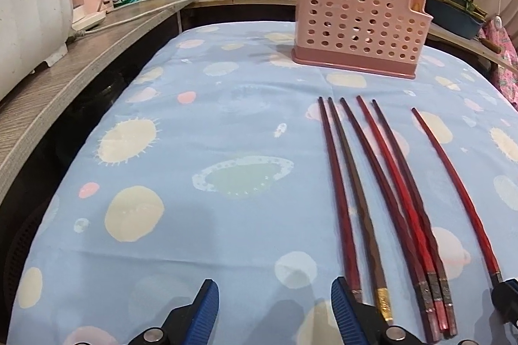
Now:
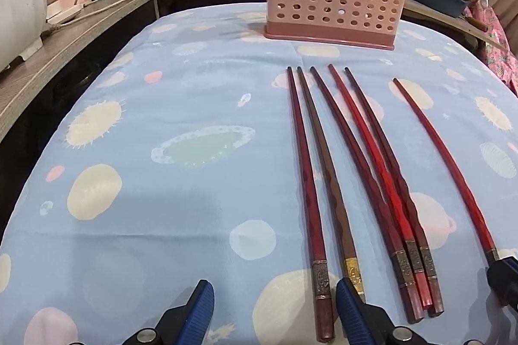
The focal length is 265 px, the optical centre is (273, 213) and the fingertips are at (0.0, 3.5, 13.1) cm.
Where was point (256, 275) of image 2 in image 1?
[299, 302]
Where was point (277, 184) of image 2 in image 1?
[315, 218]
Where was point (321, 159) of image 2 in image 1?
[355, 195]
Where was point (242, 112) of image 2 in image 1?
[279, 143]
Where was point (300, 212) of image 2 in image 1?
[337, 245]
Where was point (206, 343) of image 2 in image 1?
out of view
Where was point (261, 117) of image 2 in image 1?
[298, 150]
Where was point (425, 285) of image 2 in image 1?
[443, 312]
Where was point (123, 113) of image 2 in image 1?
[158, 133]
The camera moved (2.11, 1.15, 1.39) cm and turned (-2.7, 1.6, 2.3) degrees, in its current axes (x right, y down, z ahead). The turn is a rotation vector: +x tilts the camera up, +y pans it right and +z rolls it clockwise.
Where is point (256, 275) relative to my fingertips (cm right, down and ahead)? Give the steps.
Same point in image 1: (299, 302)
Lens distortion: small
Without the rotation = (299, 302) rotated by (2.7, -1.6, -2.3) degrees = (294, 287)
Shift in x = 294 − 256 = 38 px
Pixels from centre = 294 − 273 = 21 px
Depth = (focal length × move right − pixels from centre × move ahead) / shift = (265 × 2.11 − 21 × 1.39) / 38 = (559.15 − 29.19) / 38 = 529.96 / 38 = 13.9 cm
Right of the camera = (x − centre x) × depth / focal length = (256 − 273) × 13.9 / 265 = -0.9 cm
Down from the camera = (y − centre y) × depth / focal length = (275 − 213) × 13.9 / 265 = 3.3 cm
From the fingertips = (right, down, depth) − fingertips = (-0.9, 3.3, 13.9) − (0.0, 3.5, 13.1) = (-0.9, -0.2, 0.8) cm
Between the fingers? maybe
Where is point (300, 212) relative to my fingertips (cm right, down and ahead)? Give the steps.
Same point in image 1: (337, 245)
Lens distortion: small
Without the rotation = (337, 245) rotated by (2.7, -1.6, -2.3) degrees = (330, 230)
Shift in x = 330 − 300 = 30 px
Pixels from centre = 330 − 273 = 57 px
Depth = (focal length × move right − pixels from centre × move ahead) / shift = (265 × 2.11 − 57 × 1.39) / 30 = (559.15 − 79.23) / 30 = 479.92 / 30 = 16.0 cm
Right of the camera = (x − centre x) × depth / focal length = (300 − 273) × 16.0 / 265 = 1.6 cm
Down from the camera = (y − centre y) × depth / focal length = (212 − 213) × 16.0 / 265 = -0.1 cm
From the fingertips = (right, down, depth) − fingertips = (1.6, -0.1, 16.0) − (0.0, 3.5, 13.1) = (1.6, -3.6, 2.9) cm
Between the fingers? no
